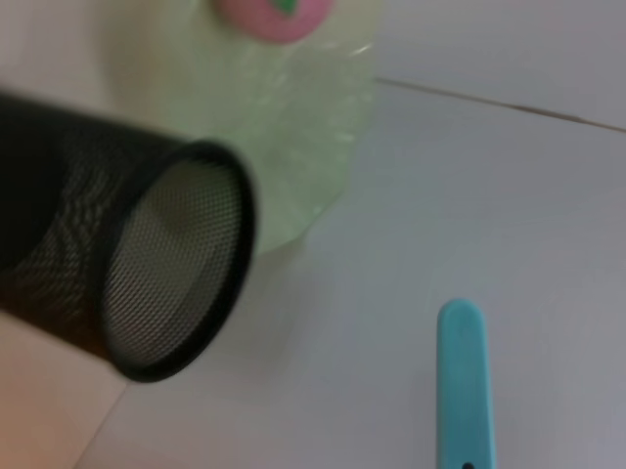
How far into the scene is the surface at (226, 143), counting from the camera? (in inches) 15.1
Out of the surface at (448, 291) and the surface at (224, 305), which is closer in? surface at (224, 305)
Find the difference in distance from the camera, the surface at (228, 337) versus the surface at (60, 21). (in inches) 5.0
What's the depth to the surface at (574, 94)? (in inches) 17.4
Given 15 inches, is the surface at (90, 263) nearer the camera than that? True or false? true
